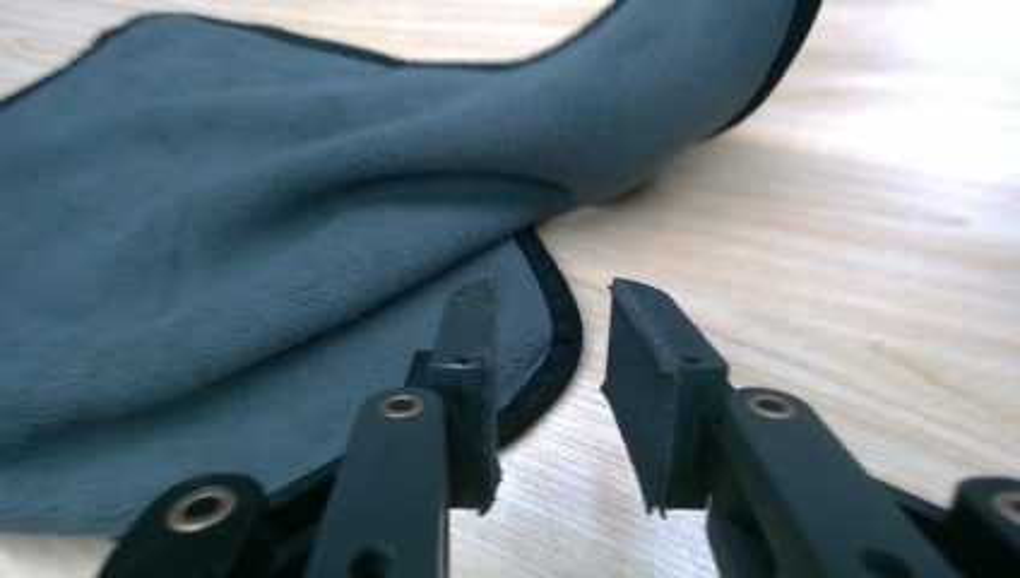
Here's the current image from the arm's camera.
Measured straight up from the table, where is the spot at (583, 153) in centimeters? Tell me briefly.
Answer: Its height is 3.4 cm.
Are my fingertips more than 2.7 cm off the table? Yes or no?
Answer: yes
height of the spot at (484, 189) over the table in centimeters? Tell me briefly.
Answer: Its height is 1.9 cm.
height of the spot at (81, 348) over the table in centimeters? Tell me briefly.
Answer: It's 0.0 cm up.
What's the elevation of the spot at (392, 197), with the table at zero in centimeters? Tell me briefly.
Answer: Its height is 1.7 cm.
